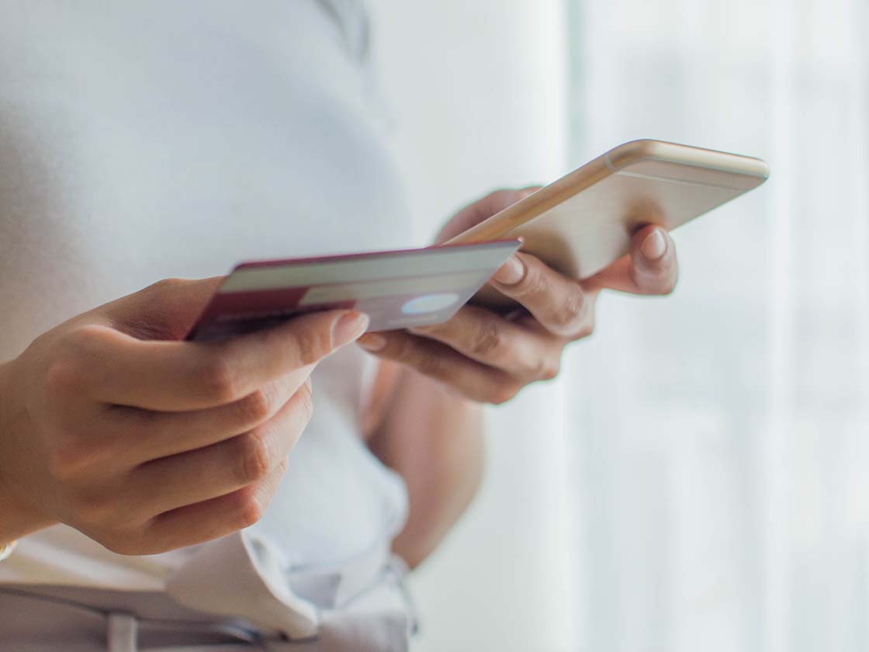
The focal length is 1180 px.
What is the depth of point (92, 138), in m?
0.42
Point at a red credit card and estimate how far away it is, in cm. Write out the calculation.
Position in the image: (354, 287)
Edges: (205, 308), (518, 247)
Size in the image = √((518 − 205)² + (308 − 247)²) = 319 px
Real size ≈ 8.4 cm
Distance = focal length × real size / size in the image = 1180 × 8.4 / 319 = 31.1 cm
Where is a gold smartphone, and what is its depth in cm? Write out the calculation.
Position in the image: (615, 205)
Edges: (451, 241), (756, 158)
Size in the image = √((756 − 451)² + (241 − 158)²) = 316 px
Real size ≈ 10.3 cm
Distance = focal length × real size / size in the image = 1180 × 10.3 / 316 = 38.5 cm
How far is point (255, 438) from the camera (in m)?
0.32
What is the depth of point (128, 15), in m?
0.46
